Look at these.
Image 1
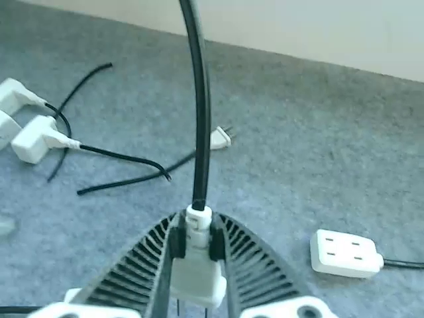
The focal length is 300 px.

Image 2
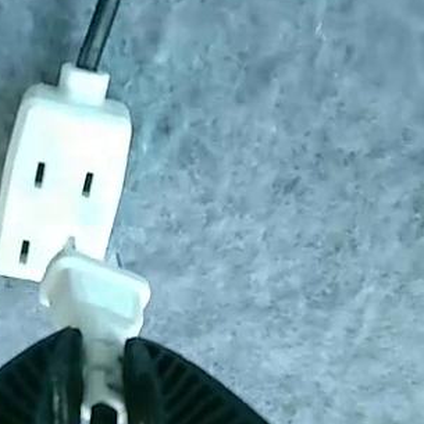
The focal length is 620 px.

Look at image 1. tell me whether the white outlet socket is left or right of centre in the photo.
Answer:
right
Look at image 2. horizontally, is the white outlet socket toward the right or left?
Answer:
left
